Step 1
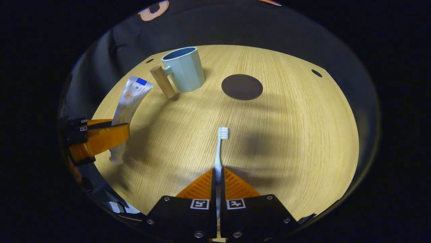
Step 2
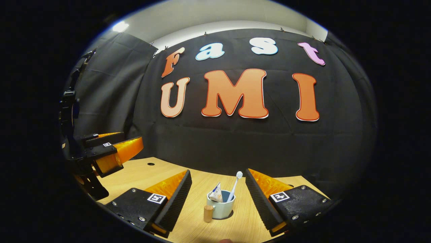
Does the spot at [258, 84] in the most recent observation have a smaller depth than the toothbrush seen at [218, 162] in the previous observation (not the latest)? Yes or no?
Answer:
no
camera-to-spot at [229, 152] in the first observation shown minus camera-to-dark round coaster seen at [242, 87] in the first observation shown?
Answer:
-0.060 metres
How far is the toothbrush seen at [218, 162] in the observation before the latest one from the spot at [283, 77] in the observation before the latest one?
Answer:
0.277 metres
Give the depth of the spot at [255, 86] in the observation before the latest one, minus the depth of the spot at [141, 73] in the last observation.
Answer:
-0.589 metres
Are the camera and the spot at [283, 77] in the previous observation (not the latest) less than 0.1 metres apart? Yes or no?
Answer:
no
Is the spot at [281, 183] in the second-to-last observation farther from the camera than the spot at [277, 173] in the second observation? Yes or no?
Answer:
no
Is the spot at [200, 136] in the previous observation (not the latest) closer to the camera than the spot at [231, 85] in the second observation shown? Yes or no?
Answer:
yes
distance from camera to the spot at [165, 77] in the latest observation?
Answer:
0.780 metres
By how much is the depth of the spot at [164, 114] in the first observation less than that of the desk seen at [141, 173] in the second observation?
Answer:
0.219 metres
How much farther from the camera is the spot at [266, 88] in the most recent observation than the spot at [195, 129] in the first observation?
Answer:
0.299 metres
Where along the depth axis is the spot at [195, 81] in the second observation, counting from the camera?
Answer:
0.636 metres
